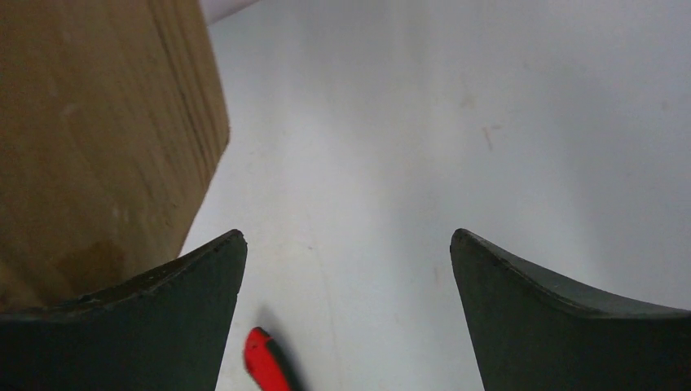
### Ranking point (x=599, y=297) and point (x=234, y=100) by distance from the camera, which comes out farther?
point (x=234, y=100)

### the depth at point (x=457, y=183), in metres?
approx. 0.344 m

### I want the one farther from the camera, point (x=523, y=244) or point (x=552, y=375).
point (x=523, y=244)

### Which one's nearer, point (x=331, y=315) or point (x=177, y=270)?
point (x=177, y=270)

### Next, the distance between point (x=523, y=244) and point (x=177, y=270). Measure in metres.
approx. 0.291 m

